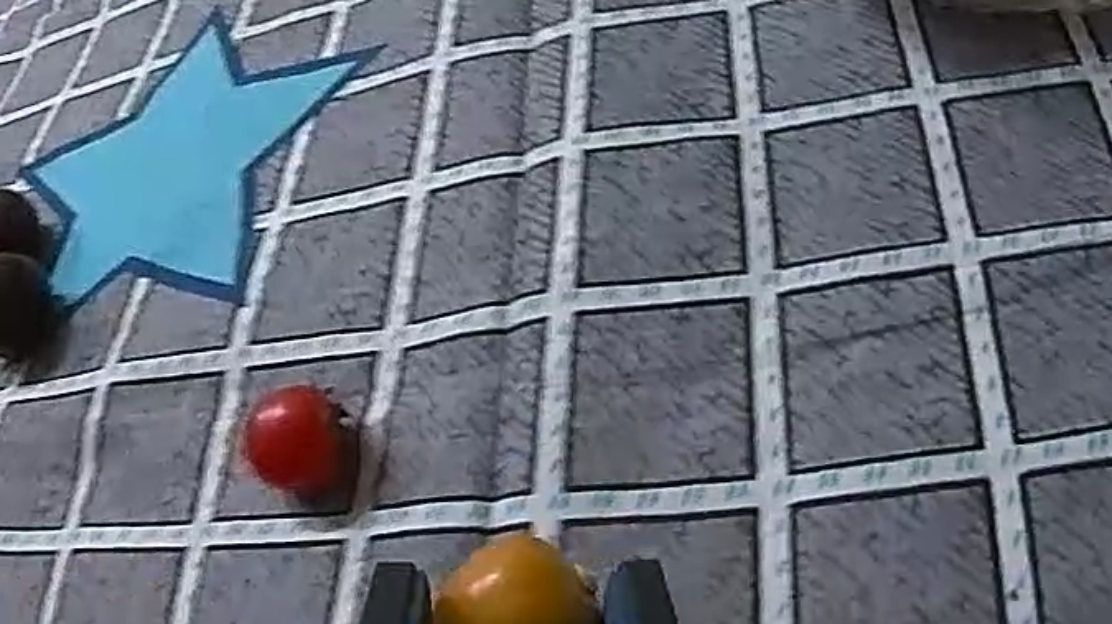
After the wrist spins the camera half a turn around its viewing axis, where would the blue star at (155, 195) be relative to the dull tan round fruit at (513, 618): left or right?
right
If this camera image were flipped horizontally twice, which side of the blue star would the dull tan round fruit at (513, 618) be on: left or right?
right
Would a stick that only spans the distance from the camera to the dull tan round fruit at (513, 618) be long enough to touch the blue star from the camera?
no
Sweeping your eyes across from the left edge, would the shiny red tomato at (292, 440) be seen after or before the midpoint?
before
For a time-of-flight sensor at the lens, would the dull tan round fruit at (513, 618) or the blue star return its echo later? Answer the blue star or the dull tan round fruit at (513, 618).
the blue star
